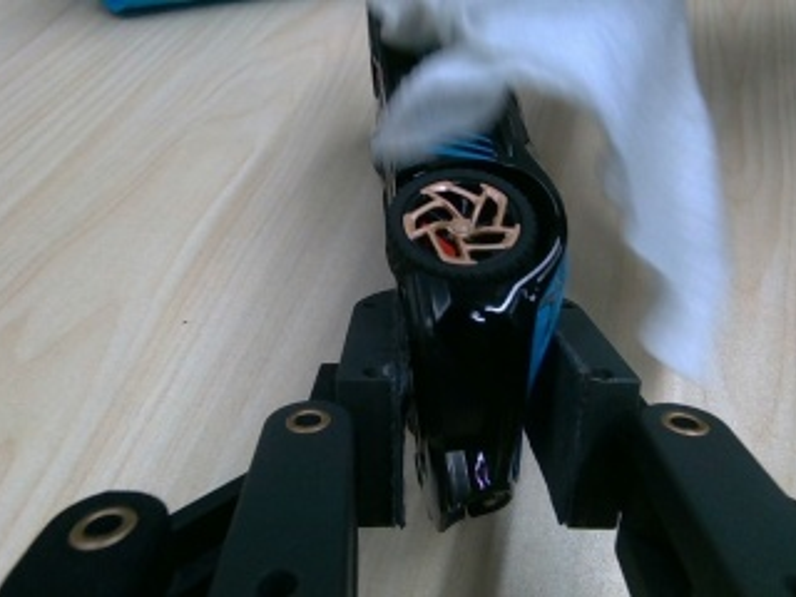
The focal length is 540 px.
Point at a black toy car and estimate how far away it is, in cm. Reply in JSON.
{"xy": [471, 202], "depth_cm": 7.6}
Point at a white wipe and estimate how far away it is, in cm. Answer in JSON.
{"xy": [501, 55], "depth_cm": 8.0}
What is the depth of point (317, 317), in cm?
14.7
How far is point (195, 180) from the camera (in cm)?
17.8
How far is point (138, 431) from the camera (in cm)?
12.9
